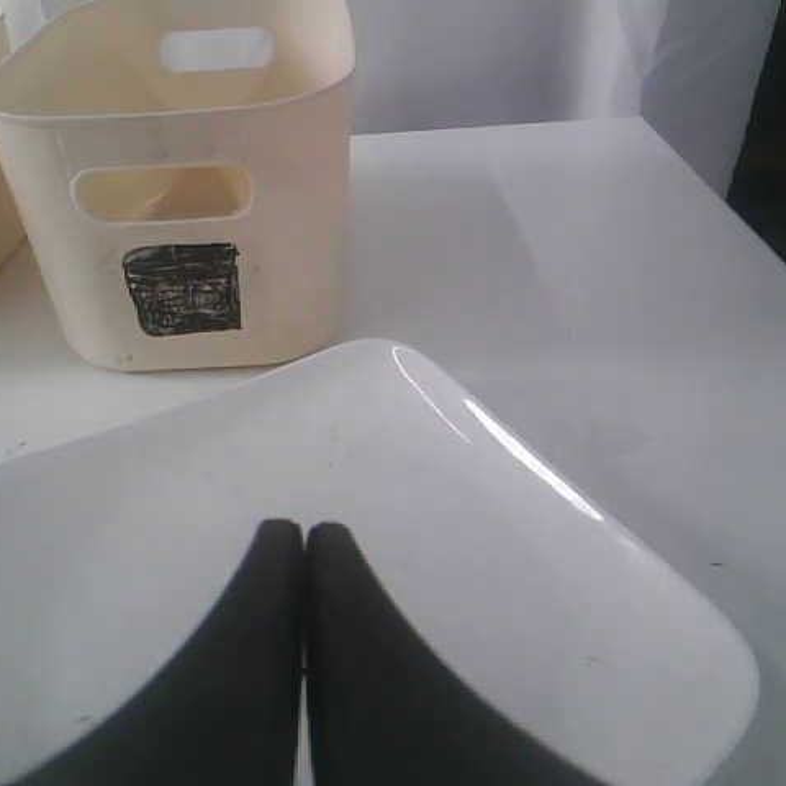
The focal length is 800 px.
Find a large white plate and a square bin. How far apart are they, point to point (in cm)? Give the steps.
Large white plate: pixel (105, 542), depth ~ 33.1 cm
Square bin: pixel (285, 244), depth ~ 36.5 cm
Gap in the image plane ~ 14.6 cm
Depth gap = 36.5 - 33.1 = 3.4 cm
Total distance = sqrt(gap in the image plane**2 + depth gap**2) = sqrt(14.6**2 + 3.4**2) = 15.0 cm
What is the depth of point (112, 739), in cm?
6.2
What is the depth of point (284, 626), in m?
0.086
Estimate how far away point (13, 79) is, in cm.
39.0
